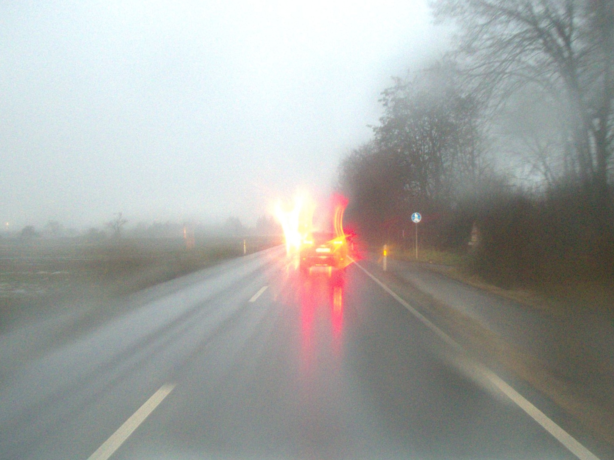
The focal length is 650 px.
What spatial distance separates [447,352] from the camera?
8511mm

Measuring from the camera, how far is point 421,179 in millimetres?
41061

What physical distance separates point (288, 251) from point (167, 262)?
21.0 metres

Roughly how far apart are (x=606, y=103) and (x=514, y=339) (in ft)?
62.0

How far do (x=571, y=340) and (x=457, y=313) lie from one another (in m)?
3.41

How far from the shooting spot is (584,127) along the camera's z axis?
25970mm

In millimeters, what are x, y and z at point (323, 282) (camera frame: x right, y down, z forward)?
(596, 1812, 23320)

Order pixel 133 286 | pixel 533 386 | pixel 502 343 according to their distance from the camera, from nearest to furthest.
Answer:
pixel 533 386 → pixel 502 343 → pixel 133 286

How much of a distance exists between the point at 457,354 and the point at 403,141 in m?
40.7

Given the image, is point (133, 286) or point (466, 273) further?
point (466, 273)

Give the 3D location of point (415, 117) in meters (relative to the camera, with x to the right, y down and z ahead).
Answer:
(8.01, -7.95, 47.82)

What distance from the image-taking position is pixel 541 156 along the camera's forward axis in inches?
968

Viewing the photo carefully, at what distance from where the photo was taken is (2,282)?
3800 centimetres

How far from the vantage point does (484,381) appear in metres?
6.92

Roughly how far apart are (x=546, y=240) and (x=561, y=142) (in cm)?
483

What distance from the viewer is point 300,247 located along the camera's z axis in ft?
77.0

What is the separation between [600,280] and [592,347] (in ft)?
18.8

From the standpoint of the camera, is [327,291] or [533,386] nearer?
[533,386]

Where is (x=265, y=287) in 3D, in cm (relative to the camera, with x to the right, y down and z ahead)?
(-113, 151, 1794)

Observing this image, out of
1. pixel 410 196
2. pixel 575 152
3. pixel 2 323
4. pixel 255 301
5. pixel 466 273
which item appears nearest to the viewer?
pixel 2 323

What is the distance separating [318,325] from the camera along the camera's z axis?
917 inches

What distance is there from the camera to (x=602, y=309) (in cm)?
1393

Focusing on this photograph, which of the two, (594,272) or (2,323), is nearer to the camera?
(2,323)
